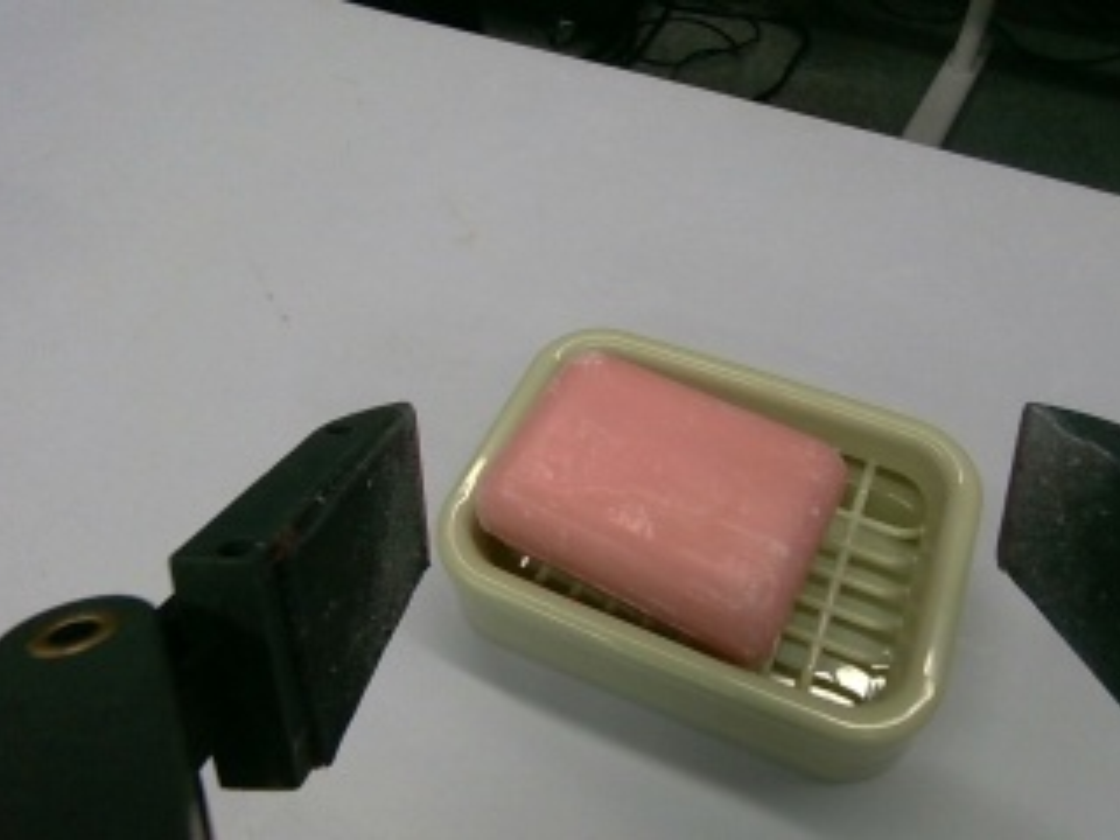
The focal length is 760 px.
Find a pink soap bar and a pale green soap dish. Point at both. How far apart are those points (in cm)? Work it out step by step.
Pink soap bar: pixel (652, 488), depth ≈ 17.3 cm
Pale green soap dish: pixel (827, 708), depth ≈ 15.7 cm
Offset across the image ≈ 5.7 cm
Depth offset = 17.3 − 15.7 = 1.6 cm
Distance = √(offset across the image² + depth offset²) = √(5.7² + 1.6²) = 5.9 cm
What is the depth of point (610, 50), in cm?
148.1
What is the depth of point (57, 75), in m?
0.361
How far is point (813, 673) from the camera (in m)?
0.179
